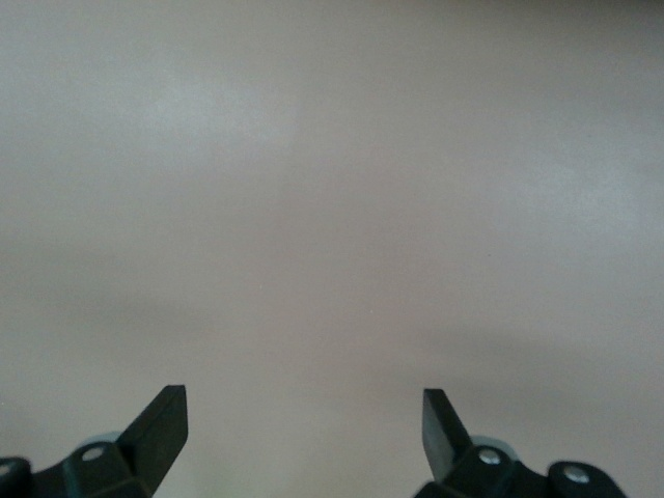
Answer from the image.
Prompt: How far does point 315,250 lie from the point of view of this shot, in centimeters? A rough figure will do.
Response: About 55 centimeters

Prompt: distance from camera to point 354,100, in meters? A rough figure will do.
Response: About 0.53 meters

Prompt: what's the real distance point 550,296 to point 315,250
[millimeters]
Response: About 324 millimeters

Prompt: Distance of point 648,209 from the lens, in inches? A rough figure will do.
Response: About 20 inches

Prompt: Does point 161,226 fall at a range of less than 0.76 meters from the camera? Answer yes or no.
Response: Yes

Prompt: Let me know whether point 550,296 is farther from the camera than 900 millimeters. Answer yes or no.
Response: No

